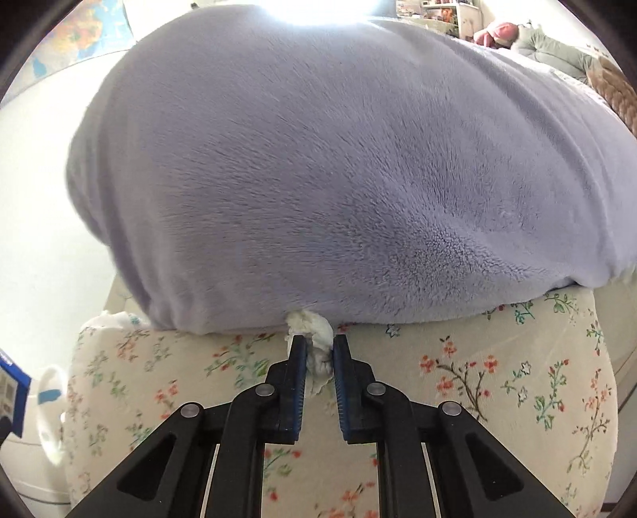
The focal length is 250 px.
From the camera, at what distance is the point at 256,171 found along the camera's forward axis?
7.6 cm

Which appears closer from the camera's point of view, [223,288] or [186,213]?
[186,213]

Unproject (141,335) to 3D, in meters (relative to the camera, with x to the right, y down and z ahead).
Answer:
(-0.162, 0.050, 0.176)

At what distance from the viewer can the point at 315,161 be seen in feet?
0.240

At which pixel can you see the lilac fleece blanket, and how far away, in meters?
[339, 159], 0.073 meters

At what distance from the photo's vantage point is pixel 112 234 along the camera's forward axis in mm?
117

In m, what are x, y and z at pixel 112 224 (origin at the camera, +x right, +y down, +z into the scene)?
(-0.133, -0.036, 0.112)

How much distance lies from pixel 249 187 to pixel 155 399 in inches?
6.81

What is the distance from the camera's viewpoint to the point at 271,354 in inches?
5.85

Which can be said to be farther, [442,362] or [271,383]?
[442,362]

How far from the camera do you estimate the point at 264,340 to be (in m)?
0.155

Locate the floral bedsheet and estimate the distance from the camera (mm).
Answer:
(498, 379), 111 mm

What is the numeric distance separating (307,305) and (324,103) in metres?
0.085

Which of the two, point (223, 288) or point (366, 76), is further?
point (223, 288)

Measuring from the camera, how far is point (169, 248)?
4.06 inches

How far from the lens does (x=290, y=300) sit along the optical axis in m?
0.113

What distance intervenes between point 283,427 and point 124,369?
0.641 feet

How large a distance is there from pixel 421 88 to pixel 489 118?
0.038 meters

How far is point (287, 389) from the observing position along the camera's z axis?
0.080 m
